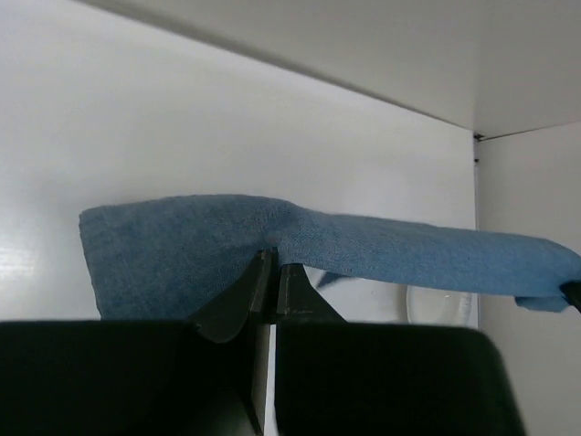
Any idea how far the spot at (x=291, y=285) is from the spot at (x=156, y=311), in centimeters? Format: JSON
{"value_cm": 7.4}

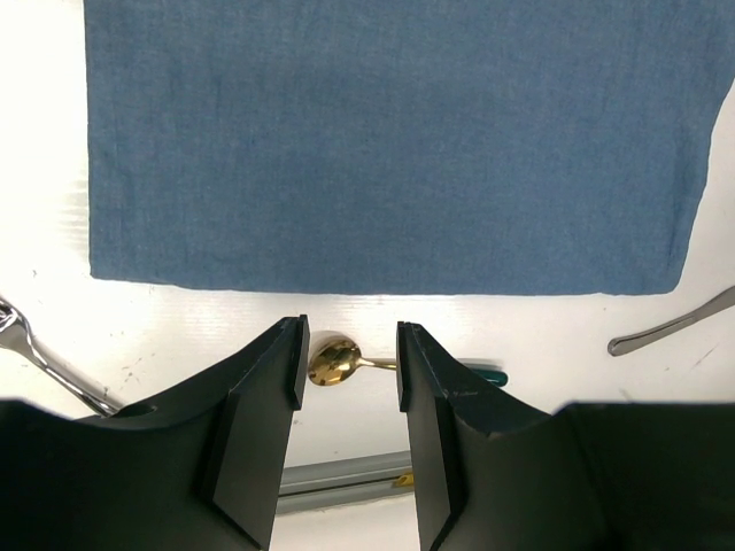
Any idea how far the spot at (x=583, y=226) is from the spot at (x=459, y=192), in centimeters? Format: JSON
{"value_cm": 12.5}

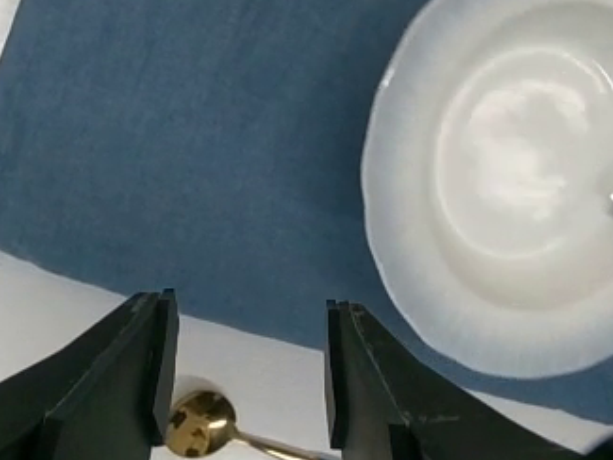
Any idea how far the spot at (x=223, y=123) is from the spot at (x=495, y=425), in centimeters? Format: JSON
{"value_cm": 32.8}

